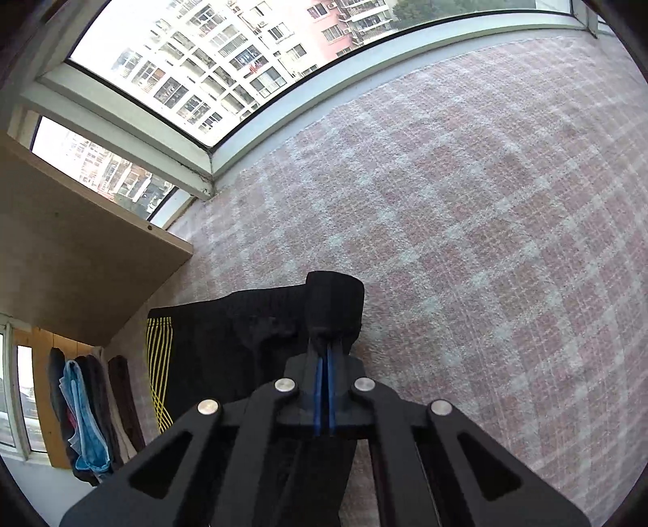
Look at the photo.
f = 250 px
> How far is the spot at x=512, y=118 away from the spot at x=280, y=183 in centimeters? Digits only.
23.7
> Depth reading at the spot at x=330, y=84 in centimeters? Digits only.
24.4
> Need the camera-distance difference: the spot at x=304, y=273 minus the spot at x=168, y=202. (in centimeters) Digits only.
-14.0
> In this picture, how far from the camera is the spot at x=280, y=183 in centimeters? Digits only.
24.0
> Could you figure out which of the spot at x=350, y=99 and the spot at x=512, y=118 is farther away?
spot at x=350, y=99
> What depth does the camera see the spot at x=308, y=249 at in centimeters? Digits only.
20.4
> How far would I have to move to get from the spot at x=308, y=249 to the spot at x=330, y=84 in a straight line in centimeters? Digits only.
21.4
